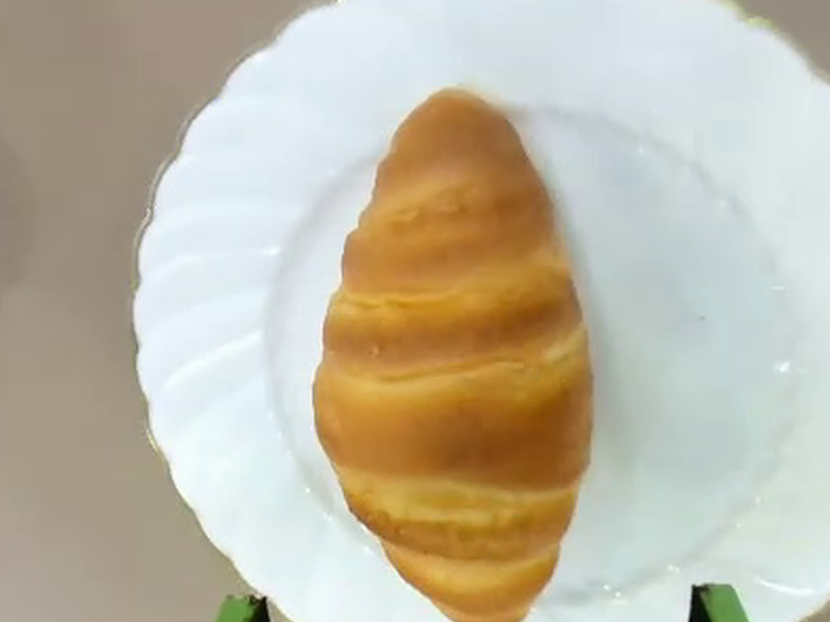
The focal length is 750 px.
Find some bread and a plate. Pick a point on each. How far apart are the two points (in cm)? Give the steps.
Bread: pixel (455, 357), depth ≈ 15.9 cm
Plate: pixel (717, 304), depth ≈ 18.0 cm
Difference across the image ≈ 6.8 cm
Depth difference = 18.0 - 15.9 = 2.1 cm
Straight-line distance = sqrt(difference across the image^2 + depth difference^2) = sqrt(6.8^2 + 2.1^2) = 7.1 cm
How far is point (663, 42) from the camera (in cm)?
15.0
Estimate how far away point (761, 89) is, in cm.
15.0
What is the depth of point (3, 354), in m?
0.235
